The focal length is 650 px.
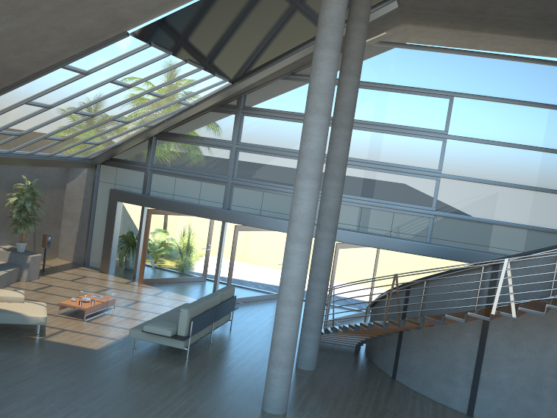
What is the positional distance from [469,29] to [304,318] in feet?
24.6

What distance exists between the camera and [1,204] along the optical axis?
15848 mm

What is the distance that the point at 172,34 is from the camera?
10.5m

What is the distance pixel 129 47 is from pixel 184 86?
10.6ft

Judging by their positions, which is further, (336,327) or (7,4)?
(336,327)

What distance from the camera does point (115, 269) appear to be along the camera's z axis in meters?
18.2

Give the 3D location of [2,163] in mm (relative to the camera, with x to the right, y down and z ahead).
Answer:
(-6035, -989, 14251)

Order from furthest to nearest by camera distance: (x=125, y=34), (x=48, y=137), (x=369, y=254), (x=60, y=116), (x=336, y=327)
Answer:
(x=369, y=254) > (x=48, y=137) > (x=60, y=116) > (x=336, y=327) > (x=125, y=34)

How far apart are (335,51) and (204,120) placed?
25.8 feet

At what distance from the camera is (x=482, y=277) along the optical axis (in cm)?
1047

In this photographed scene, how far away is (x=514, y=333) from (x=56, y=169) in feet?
41.9

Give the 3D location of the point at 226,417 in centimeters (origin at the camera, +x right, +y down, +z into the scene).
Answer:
(-74, 294, 915)

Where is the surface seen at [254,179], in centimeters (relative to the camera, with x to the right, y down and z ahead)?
(-58, -72, 1611)

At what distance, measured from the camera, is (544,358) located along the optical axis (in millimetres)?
9974

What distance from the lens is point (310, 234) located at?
940 cm

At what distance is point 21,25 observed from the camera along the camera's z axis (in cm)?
844

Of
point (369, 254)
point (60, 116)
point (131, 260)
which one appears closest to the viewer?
point (60, 116)

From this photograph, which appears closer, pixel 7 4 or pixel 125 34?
pixel 7 4

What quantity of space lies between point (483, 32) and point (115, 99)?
816cm

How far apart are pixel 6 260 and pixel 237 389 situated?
26.1ft

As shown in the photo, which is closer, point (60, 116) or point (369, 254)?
point (60, 116)

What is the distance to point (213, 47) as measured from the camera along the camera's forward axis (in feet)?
38.7

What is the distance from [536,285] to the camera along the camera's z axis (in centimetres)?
1004
